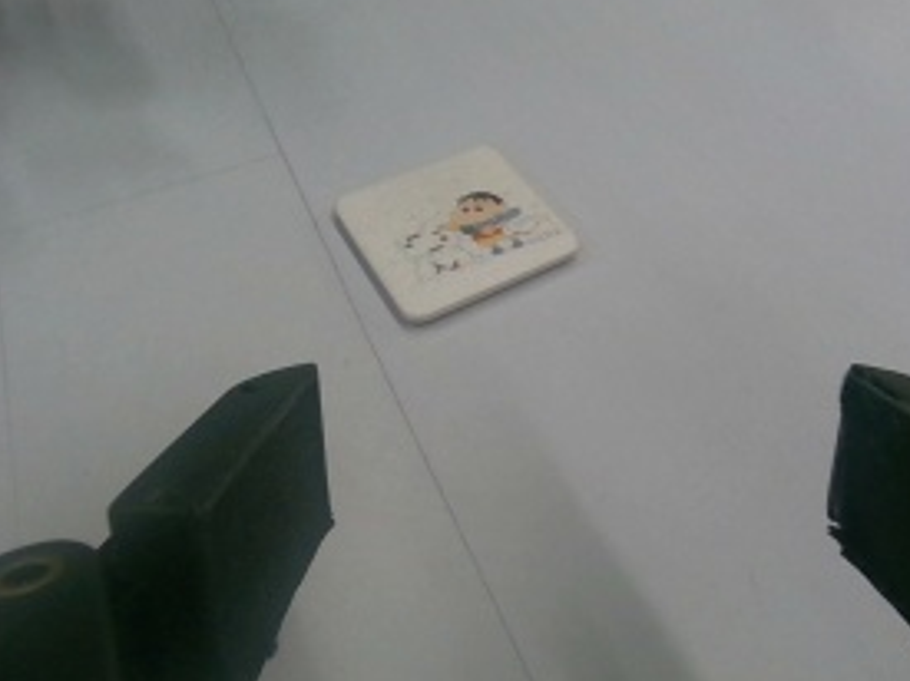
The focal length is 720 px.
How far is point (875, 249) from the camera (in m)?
0.217
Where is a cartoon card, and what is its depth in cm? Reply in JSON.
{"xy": [455, 233], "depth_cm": 21.2}
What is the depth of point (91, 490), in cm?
17.1
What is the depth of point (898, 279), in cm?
20.9
